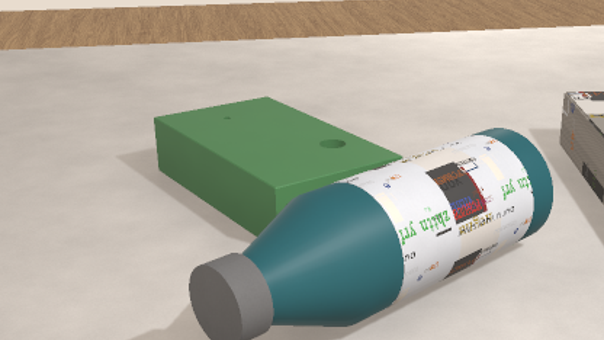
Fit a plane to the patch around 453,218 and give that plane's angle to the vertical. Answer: 24°.
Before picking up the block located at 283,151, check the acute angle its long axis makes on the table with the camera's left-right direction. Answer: 58°.
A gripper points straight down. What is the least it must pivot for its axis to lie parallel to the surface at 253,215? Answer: 0°.
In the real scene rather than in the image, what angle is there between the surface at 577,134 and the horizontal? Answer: 90°.
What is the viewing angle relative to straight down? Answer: 69°.
